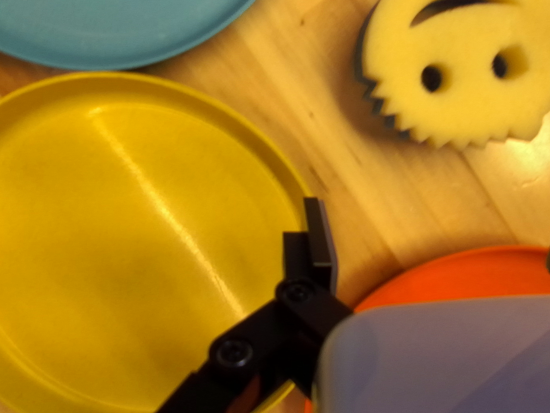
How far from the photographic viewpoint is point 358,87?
0.818 feet

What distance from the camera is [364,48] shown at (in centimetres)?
20.8

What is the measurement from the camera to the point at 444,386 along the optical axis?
63mm

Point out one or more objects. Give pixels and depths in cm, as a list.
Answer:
- yellow plate (98, 247): 26.8 cm
- smiley sponge (469, 82): 21.0 cm

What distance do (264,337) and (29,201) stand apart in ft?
0.75

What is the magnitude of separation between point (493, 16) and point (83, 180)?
0.801ft

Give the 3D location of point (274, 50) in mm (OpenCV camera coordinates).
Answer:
(0, -91, 245)

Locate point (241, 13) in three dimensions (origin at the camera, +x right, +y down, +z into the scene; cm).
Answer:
(-1.7, -10.0, 21.8)

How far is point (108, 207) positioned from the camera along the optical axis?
0.861ft

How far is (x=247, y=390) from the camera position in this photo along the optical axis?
9.0cm

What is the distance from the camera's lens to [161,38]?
0.24m

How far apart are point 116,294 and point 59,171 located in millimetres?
88

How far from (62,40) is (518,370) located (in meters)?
0.27

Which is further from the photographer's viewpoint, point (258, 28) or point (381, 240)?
point (381, 240)

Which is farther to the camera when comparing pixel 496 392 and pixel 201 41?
pixel 201 41

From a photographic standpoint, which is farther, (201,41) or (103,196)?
(103,196)

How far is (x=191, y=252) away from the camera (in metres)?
0.27

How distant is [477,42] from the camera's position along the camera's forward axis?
20.6 centimetres
